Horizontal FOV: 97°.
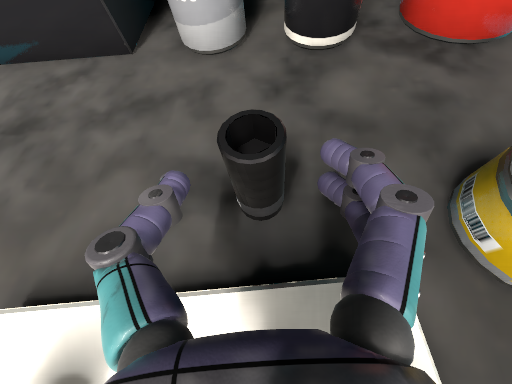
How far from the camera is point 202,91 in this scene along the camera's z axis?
0.197 meters

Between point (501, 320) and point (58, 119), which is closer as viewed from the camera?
point (501, 320)

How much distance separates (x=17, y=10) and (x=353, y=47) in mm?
301

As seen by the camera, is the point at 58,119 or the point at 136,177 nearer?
the point at 136,177

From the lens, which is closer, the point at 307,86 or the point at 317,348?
the point at 317,348

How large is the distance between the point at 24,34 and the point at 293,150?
11.12 inches

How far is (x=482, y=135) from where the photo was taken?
0.152 metres

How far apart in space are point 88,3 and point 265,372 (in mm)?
287

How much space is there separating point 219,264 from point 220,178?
57mm

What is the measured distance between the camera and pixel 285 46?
21.7 cm

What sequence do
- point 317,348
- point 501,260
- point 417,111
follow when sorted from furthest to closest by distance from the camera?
point 417,111 → point 501,260 → point 317,348

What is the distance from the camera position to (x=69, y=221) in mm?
148

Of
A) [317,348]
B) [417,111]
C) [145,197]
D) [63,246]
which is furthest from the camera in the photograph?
[417,111]

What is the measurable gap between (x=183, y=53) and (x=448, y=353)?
292mm

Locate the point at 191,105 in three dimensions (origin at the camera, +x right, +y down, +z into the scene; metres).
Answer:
(-0.054, -0.073, 0.190)

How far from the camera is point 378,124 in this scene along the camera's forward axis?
0.164 metres

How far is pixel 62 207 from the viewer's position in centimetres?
15.4

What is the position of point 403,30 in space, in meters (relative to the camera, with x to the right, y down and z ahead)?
(0.139, -0.152, 0.213)

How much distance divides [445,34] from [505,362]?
236mm

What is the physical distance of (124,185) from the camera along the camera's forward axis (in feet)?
0.518

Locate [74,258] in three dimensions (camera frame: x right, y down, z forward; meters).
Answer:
(-0.110, 0.040, 0.136)

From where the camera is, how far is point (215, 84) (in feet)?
0.656

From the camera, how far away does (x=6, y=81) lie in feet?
0.755
